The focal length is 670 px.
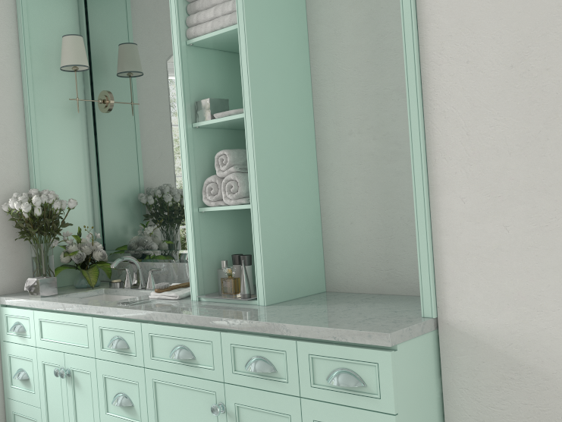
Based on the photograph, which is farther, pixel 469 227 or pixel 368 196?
pixel 368 196

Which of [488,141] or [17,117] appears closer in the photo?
[488,141]

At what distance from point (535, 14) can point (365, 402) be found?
4.53 ft

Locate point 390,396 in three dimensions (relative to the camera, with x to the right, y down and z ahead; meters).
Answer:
(0.36, 0.61, 2.24)

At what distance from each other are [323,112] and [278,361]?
127 cm

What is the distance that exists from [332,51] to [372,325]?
142 centimetres

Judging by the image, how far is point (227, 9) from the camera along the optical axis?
10.1ft

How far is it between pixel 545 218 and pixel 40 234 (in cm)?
293

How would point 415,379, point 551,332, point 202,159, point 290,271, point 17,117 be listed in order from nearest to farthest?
point 551,332
point 415,379
point 290,271
point 202,159
point 17,117

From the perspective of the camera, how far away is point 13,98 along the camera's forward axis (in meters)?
4.21

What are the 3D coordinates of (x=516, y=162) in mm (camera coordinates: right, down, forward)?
(767, -157, 2225)

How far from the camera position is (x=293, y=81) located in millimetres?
3177

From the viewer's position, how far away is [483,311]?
2330 mm

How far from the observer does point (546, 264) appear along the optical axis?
7.16 feet

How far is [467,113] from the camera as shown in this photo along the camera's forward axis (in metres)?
2.33

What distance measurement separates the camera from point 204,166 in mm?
3332

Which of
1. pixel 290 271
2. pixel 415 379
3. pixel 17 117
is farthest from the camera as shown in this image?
pixel 17 117

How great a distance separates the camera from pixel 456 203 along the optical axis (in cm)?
237

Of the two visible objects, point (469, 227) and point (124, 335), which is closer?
point (469, 227)

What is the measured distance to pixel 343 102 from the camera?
10.4ft

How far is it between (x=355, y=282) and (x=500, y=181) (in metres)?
1.09

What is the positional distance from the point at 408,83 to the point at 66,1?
2.93m

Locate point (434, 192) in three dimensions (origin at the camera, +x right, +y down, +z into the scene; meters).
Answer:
(0.55, -0.07, 2.42)
